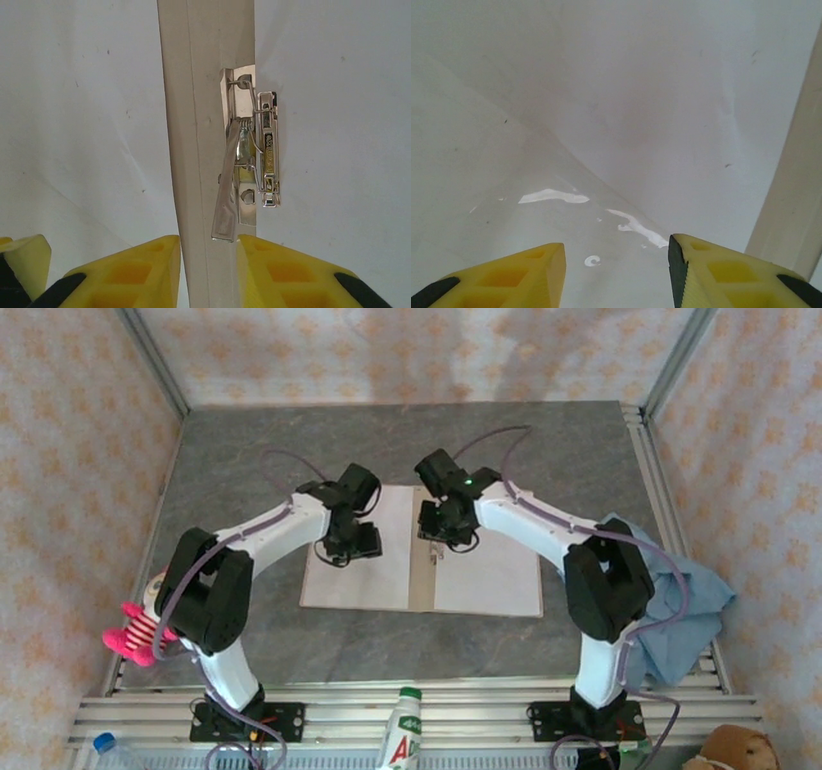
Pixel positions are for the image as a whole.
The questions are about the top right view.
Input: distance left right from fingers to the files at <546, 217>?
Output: Left: 3.7 centimeters
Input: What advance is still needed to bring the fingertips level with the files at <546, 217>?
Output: 3.6 centimeters
